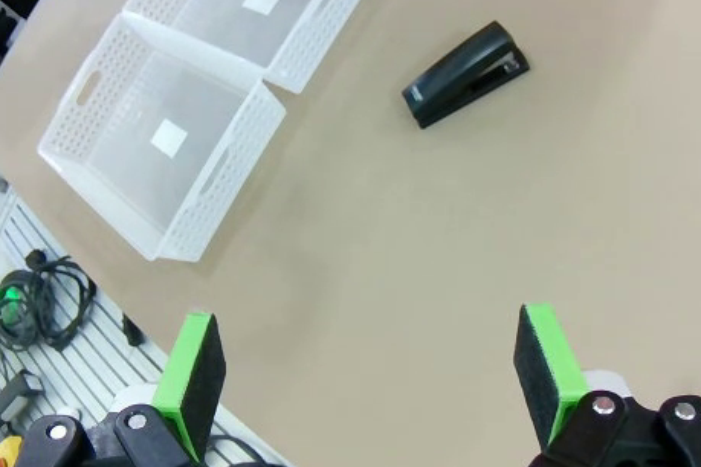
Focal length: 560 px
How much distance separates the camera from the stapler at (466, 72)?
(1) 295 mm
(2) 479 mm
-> 2
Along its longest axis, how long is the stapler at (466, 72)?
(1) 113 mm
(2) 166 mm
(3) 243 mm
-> 1
